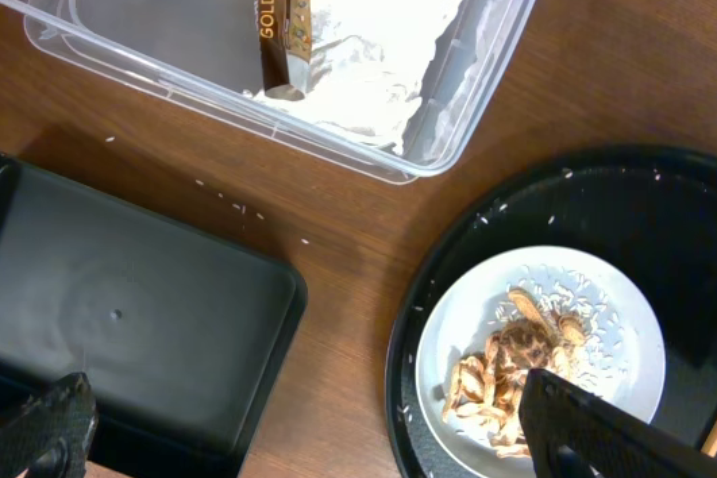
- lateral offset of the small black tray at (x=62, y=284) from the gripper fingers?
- 19.8 cm to the left.
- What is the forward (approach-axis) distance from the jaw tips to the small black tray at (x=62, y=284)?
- 22.4 cm.
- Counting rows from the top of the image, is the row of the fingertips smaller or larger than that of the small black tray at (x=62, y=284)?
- Larger.
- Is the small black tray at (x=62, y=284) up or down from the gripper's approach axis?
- Down.
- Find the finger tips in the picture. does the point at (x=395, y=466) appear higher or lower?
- Lower.
